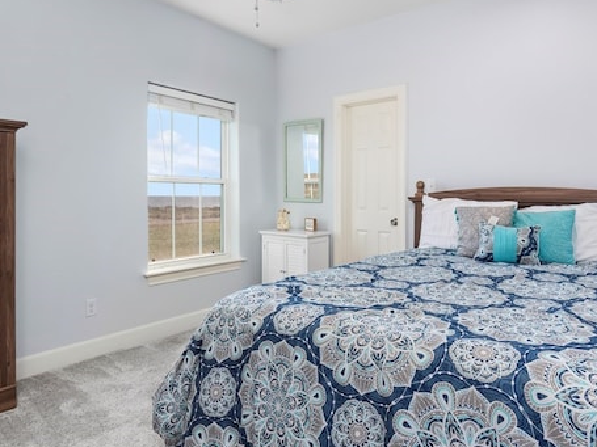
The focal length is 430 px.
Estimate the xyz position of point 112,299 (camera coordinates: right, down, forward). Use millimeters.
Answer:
(-1355, 561, 3345)

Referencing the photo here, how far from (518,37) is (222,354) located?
301 cm

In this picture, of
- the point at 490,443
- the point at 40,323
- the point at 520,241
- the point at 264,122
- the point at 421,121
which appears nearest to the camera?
the point at 490,443

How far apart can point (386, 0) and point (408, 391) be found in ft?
10.4

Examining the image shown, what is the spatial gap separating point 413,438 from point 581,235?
6.63ft

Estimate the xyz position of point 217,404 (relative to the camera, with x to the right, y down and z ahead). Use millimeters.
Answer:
(-293, 669, 1633)

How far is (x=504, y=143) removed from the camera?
3100mm

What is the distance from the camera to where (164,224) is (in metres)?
3.80

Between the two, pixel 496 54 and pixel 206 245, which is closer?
pixel 496 54

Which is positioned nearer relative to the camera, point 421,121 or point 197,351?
point 197,351

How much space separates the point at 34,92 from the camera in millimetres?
2923

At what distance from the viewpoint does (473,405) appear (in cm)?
102

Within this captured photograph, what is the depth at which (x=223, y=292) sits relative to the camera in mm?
4120

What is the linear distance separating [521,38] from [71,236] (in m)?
3.50

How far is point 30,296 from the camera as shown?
9.60 ft

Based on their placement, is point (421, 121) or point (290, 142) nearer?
point (421, 121)

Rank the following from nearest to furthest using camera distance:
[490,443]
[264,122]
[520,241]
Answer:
[490,443] → [520,241] → [264,122]

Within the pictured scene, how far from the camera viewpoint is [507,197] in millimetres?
2996

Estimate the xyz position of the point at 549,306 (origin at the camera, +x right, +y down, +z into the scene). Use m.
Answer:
(0.90, 0.30, 1.44)

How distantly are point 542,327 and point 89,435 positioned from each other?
206cm

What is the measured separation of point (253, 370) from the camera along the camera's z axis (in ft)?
5.09

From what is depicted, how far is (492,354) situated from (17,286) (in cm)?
284

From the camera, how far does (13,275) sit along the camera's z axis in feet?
8.21
